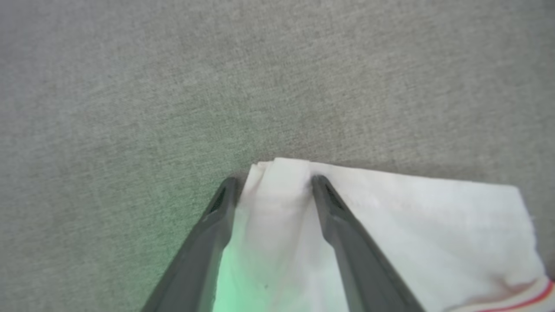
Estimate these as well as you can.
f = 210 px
distance camera the surface at (180, 130) Close to 3.9 inches.
Using depth, how far is the surface at (51, 219) from the surface at (339, 221)? About 5.5 inches apart.
Which one is deeper in the image, the surface at (339, 221) or the surface at (260, 124)? The surface at (260, 124), by depth.
Depth reading at the surface at (187, 193)? Roughly 3.9 inches.
Distance of the surface at (39, 205) from the lens? Looks like 4.0 inches.
What is the depth value of the surface at (501, 43)? Depth: 3.7 inches.
